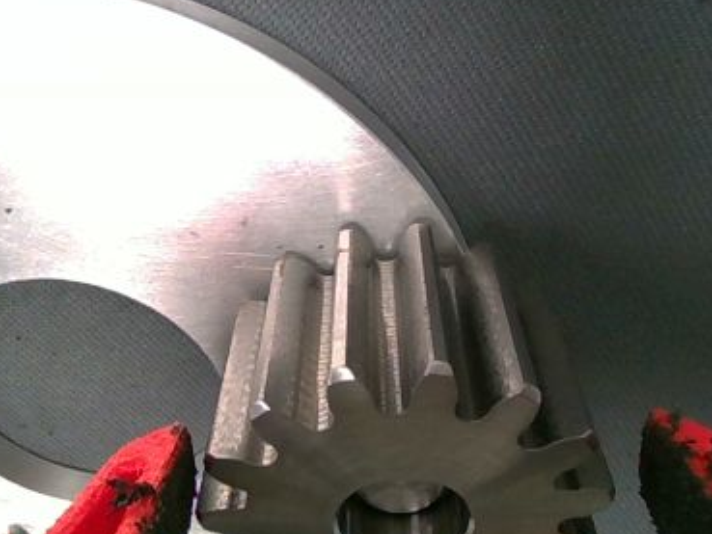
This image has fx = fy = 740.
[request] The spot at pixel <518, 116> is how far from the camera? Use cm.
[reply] 10.5 cm
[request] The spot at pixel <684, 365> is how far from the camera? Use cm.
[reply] 12.9 cm
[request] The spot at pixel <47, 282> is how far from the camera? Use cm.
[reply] 12.0 cm
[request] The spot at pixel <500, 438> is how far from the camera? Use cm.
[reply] 7.9 cm
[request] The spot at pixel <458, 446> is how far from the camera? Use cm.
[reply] 7.9 cm
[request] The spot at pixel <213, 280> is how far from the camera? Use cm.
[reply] 11.1 cm
